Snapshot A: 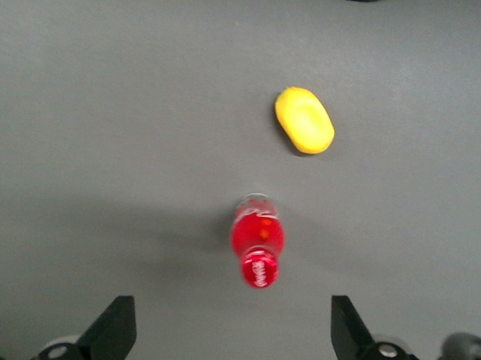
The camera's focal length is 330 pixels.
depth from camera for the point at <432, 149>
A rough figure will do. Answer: 41 centimeters.
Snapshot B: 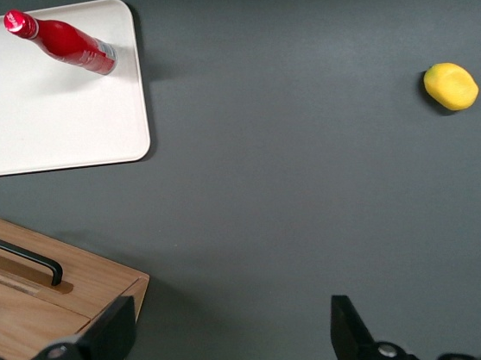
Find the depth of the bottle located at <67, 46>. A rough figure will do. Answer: 44 centimeters.
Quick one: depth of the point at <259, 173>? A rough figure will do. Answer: 57 centimeters.
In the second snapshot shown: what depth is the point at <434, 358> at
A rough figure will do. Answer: 57 centimeters.
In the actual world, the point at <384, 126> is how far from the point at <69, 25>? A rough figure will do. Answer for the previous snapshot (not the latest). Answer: 39 centimeters.
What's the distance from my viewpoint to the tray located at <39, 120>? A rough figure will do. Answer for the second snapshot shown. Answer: 60 centimeters.
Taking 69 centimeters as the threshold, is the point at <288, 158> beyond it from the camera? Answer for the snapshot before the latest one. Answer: No.
